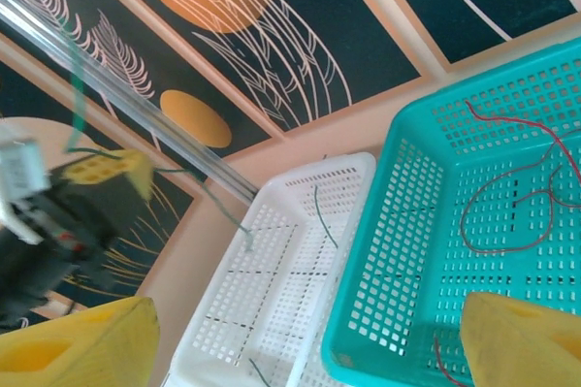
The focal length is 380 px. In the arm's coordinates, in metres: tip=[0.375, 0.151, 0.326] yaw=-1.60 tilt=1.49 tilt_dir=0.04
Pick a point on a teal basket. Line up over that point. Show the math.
Teal basket: pixel (417, 217)
Going straight down, the gripper lands: below the picture
Offset right in the picture ≈ -0.042 m
Offset up in the picture ≈ 0.305 m
Picture right, in the arm's axes = (cos(yaw), sin(yaw)) = (cos(-1.60), sin(-1.60)) = (-0.029, -1.000)
Picture up, in the arm's axes = (-sin(yaw), cos(yaw)) = (1.000, -0.029)
Move = offset right · picture right + offset up · picture up = -0.042 · (-0.029, -1.000) + 0.305 · (1.000, -0.029) = (0.306, 0.033) m
New position = tip + move = (0.375, 0.151) + (0.306, 0.033) = (0.681, 0.184) m
Length of the move = √(0.306² + 0.033²) = 0.308 m
Lined up to begin with (within 0.02 m)? 0.308 ≥ 0.02, so no
